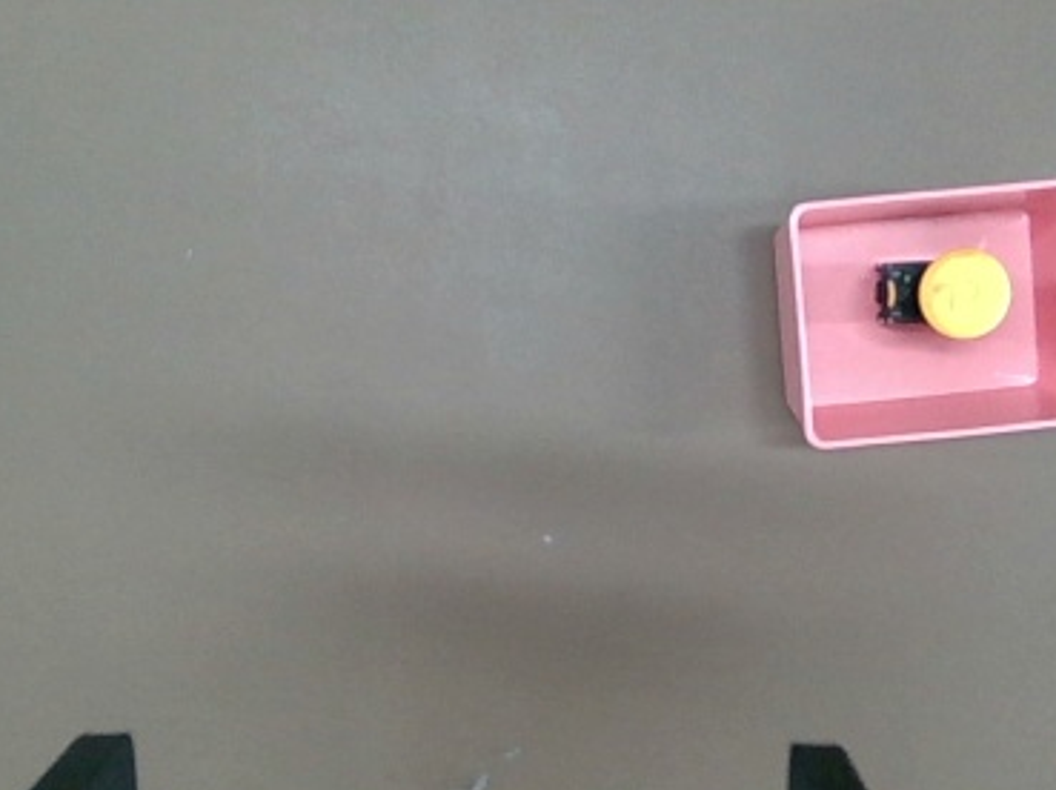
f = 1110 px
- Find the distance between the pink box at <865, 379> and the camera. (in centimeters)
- approx. 56.0 cm
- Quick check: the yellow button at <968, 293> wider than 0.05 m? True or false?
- false
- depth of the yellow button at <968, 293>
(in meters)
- approx. 0.474 m
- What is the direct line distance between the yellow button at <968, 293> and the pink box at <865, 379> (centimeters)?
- approx. 9.7 cm
